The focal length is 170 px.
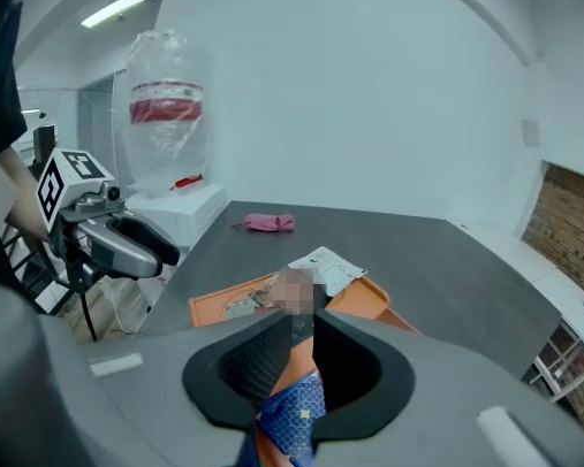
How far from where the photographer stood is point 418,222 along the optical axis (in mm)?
703

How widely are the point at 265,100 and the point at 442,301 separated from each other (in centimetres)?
79.8

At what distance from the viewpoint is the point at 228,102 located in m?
0.526

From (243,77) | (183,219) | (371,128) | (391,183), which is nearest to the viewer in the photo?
(183,219)

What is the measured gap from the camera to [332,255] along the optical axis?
28.6 cm

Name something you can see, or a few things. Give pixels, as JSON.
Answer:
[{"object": "blue patterned small packet", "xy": [293, 418]}, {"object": "clear plastic bag", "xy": [168, 50]}]

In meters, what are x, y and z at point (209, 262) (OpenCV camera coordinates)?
(-0.184, 0.065, 0.370)

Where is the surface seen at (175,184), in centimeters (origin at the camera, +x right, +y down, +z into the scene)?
(-32.2, -13.2, 42.8)

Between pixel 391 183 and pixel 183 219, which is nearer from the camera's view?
pixel 183 219

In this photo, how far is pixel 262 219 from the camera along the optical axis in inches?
20.85

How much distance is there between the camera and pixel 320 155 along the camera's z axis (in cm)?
63.7

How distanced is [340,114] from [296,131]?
0.178m

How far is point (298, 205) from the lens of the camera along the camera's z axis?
74.0 cm

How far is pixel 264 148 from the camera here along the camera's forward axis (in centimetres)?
61.9

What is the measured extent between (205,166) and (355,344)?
59.2cm

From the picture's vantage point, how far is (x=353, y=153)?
630mm

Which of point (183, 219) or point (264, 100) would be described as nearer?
point (183, 219)

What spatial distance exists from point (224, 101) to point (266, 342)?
730 mm
